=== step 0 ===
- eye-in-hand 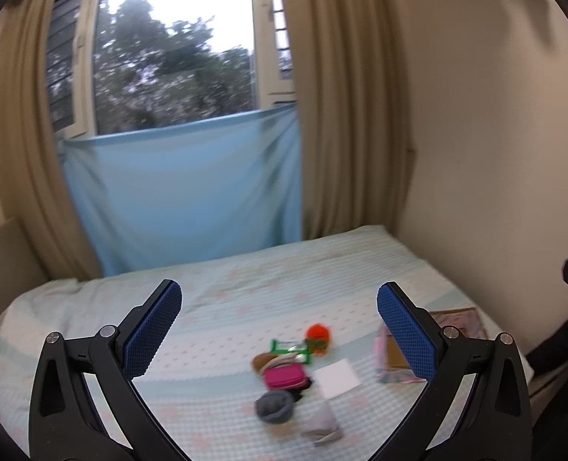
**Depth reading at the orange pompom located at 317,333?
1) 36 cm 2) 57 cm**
2

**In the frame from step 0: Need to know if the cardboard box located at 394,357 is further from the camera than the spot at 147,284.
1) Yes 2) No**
2

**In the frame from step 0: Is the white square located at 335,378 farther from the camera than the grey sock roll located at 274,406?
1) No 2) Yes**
2

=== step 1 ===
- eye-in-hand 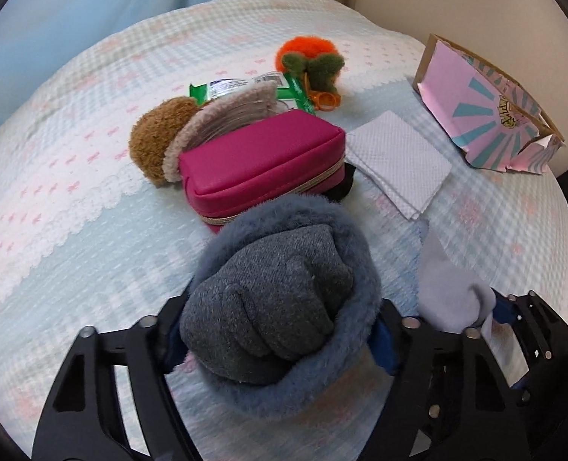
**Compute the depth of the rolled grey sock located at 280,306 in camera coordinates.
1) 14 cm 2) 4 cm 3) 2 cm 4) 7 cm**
4

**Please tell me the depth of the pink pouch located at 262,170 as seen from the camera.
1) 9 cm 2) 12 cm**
2

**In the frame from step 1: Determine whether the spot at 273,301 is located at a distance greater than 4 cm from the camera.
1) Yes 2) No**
1

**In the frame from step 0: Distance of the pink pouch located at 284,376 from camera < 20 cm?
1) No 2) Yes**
1

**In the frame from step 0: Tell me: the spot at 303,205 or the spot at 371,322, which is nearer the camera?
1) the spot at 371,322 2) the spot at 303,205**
1

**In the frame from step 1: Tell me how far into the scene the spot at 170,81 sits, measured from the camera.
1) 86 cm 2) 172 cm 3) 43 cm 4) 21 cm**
4

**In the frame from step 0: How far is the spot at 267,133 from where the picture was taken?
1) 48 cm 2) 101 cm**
2

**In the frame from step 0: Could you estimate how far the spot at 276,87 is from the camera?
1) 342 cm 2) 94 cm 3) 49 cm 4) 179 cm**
2

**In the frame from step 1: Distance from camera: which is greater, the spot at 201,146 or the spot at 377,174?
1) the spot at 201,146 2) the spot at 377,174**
2

